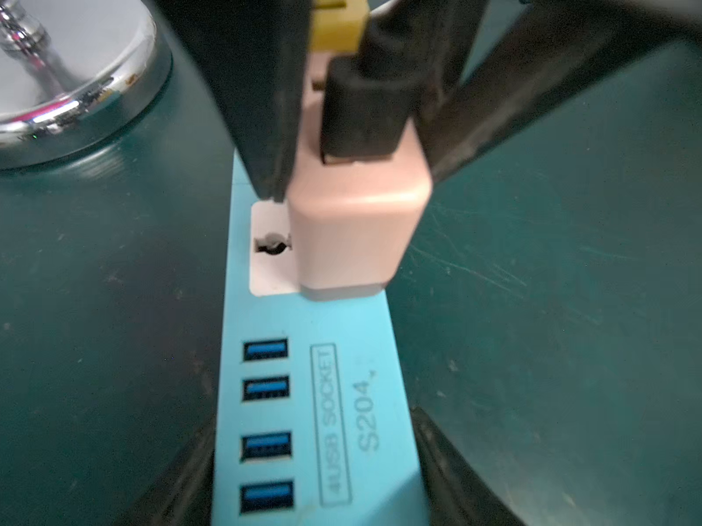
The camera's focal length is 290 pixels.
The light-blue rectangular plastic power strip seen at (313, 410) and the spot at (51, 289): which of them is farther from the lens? The spot at (51, 289).
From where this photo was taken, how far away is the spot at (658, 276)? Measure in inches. Roughly 5.1 in.
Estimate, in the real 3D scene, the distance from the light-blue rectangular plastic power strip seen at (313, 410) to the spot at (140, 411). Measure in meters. Roughly 0.065 m.
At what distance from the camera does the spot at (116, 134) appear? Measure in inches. Roughly 6.0 in.
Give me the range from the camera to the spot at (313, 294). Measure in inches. Roughly 3.3 in.
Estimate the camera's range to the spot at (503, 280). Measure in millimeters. Roughly 125 mm.
